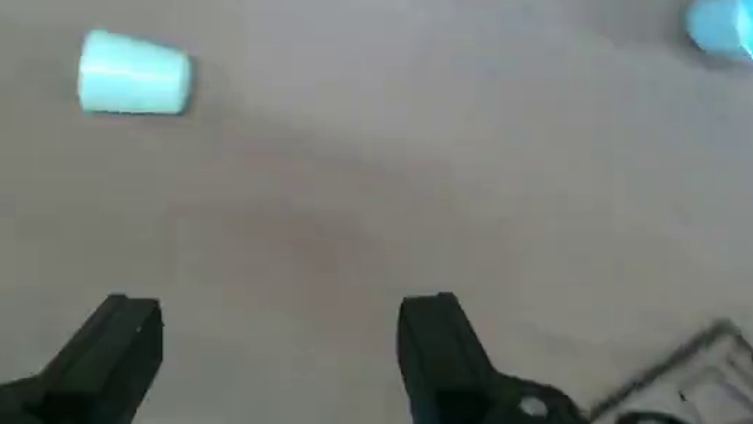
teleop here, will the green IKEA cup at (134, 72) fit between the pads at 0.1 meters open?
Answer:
yes
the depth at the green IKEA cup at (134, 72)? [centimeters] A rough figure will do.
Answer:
The green IKEA cup at (134, 72) sits about 48 centimeters away.
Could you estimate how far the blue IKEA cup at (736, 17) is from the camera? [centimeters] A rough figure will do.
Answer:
Around 45 centimeters.
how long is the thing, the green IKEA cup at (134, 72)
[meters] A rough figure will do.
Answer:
Maybe 0.10 meters.
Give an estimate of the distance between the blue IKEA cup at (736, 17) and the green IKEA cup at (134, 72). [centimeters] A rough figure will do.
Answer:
It's about 50 centimeters.
